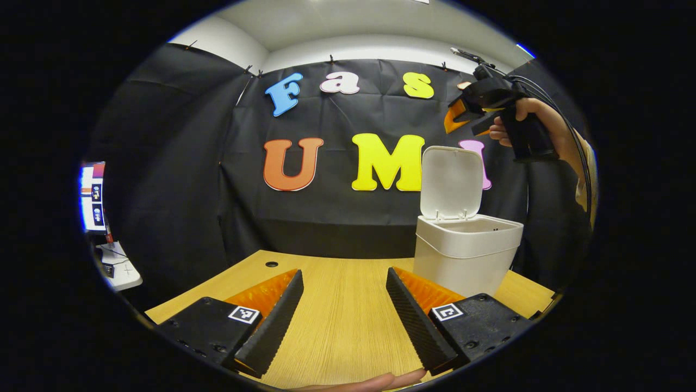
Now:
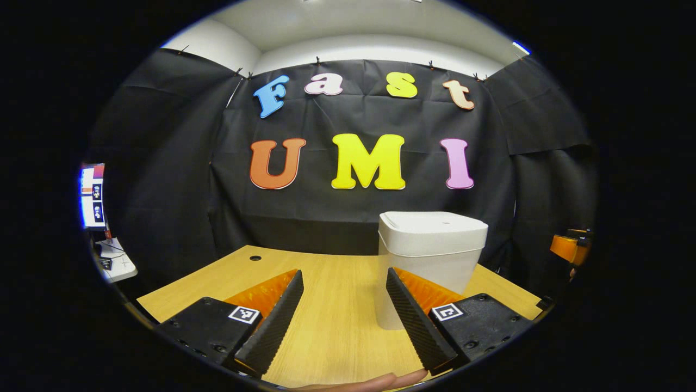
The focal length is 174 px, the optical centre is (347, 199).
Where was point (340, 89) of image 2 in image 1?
[357, 87]
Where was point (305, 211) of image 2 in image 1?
[325, 214]
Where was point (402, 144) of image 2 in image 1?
[422, 145]
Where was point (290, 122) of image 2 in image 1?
[306, 121]
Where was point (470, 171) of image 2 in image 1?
[487, 173]
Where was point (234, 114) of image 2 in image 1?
[244, 112]
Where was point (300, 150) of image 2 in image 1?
[317, 150]
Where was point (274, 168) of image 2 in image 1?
[290, 169]
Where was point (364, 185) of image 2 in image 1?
[386, 186]
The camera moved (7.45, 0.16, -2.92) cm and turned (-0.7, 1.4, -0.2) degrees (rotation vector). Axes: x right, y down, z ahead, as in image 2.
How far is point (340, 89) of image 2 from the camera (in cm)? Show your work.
Same point in image 1: (357, 87)
Lens distortion: too large to triangulate
Depth by eye ≈ 77.6 cm
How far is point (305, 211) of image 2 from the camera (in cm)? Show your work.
Same point in image 1: (325, 214)
Lens distortion: small
With the camera's turn undone = (325, 214) rotated by (0.7, -1.4, 0.2) degrees = (321, 212)
Shift in x = 321 − 305 = 16 px
Pixels from centre = 321 − 347 = -26 px
Depth = (focal length × move right − pixels from centre × move ahead) ÷ shift = (174 × 7.45 − (-26) × (-2.92)) ÷ 16 = (1296.3 − 75.92) ÷ 16 = 1220.38 ÷ 16 = 76.3 cm
